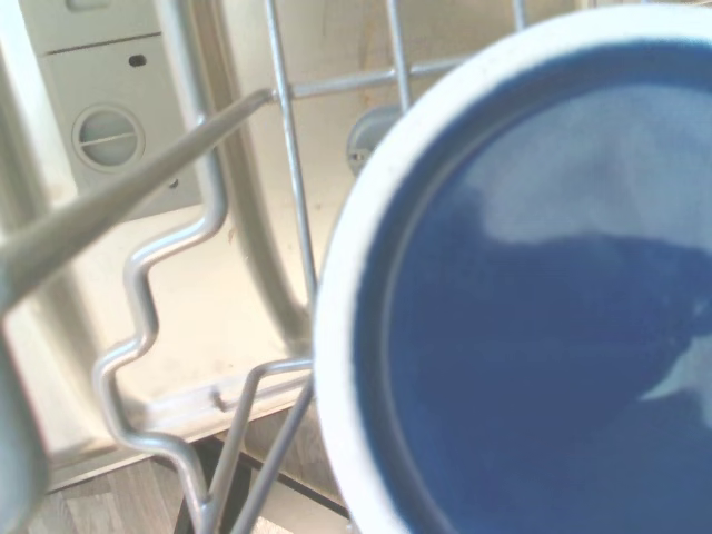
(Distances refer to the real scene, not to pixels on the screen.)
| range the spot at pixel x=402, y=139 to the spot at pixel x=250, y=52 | 37.9 cm |
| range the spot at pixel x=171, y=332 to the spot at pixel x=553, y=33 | 39.8 cm |
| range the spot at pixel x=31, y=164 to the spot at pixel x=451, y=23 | 28.4 cm |
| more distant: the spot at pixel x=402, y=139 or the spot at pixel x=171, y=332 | The spot at pixel x=171, y=332 |
